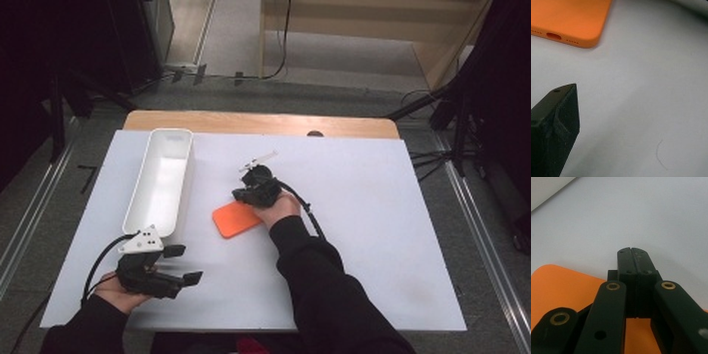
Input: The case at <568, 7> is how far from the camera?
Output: 20.0 centimetres.
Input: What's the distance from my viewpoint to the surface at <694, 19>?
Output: 25.0 centimetres.
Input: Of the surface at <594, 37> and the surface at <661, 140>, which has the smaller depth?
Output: The surface at <661, 140>.
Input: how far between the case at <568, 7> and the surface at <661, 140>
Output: 14.6 centimetres.
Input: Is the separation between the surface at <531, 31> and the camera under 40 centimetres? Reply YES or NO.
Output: YES.
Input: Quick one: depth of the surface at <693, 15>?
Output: 25.6 centimetres.
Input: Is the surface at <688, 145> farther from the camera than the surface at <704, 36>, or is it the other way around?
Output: The surface at <704, 36>.
